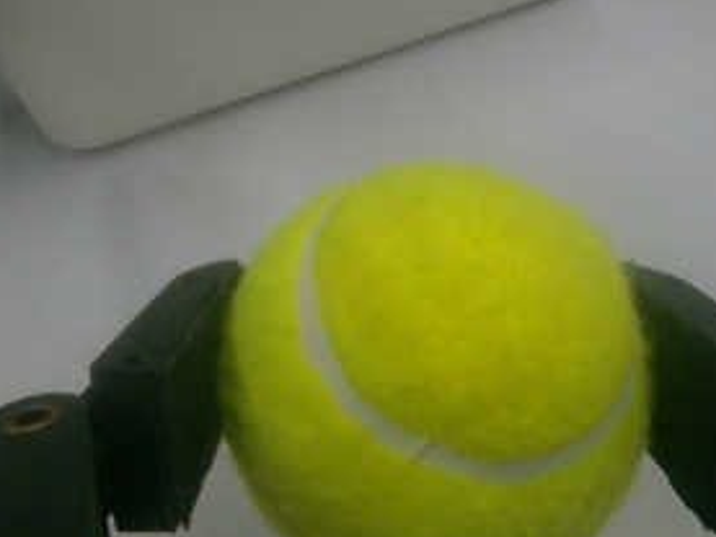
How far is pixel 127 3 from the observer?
0.612 feet

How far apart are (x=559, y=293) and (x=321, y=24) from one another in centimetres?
19.0

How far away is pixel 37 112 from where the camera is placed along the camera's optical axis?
0.672ft

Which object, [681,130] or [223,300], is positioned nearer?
[223,300]

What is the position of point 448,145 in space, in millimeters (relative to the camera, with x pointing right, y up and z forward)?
(35, 48, 217)

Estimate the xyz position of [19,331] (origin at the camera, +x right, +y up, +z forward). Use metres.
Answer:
(-0.105, -0.020, 0.176)

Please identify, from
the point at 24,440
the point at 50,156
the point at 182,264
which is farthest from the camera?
the point at 50,156

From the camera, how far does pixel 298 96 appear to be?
0.241 metres

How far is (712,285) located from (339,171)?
0.428 feet

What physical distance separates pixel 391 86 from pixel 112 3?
0.112 metres

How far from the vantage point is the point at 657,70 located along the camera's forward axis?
0.785 feet

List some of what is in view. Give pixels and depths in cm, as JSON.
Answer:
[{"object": "ball", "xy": [440, 362], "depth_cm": 6.8}]

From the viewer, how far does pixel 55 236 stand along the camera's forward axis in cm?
20.0

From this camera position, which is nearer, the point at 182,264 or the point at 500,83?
the point at 182,264

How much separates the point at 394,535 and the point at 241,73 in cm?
20.0

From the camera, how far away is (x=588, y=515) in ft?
0.236

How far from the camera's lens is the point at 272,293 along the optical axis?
0.267ft

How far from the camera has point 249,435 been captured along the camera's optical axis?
77mm
